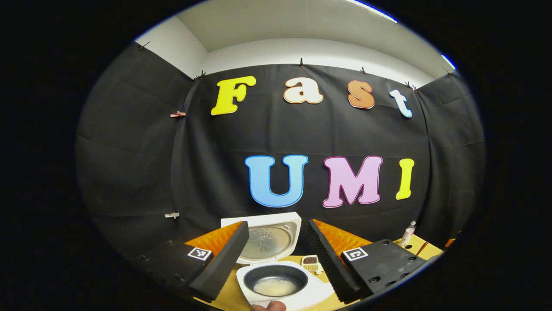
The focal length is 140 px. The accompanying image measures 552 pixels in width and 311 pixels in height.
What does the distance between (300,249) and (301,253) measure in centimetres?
4.7

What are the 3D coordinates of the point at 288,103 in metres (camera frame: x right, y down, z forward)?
(0.065, -0.346, 0.702)

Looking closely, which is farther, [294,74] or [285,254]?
[294,74]

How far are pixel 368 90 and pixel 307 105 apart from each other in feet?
1.445

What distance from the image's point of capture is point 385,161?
1.884ft

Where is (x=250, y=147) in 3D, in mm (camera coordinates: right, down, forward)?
(-135, -65, 713)

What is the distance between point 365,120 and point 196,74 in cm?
141.2

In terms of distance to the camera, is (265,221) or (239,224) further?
(265,221)

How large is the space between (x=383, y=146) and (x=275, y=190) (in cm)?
64.4

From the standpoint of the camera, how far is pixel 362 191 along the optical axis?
593 mm

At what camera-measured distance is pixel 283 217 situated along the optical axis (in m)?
0.342

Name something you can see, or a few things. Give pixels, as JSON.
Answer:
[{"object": "open rice cooker", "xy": [276, 276]}]

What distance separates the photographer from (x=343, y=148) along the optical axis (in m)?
0.636

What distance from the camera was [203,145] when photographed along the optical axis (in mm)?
731

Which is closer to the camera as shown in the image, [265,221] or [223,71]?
[265,221]

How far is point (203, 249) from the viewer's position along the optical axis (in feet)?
0.229

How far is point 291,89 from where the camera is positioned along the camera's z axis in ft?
2.323

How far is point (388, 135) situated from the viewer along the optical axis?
571 mm
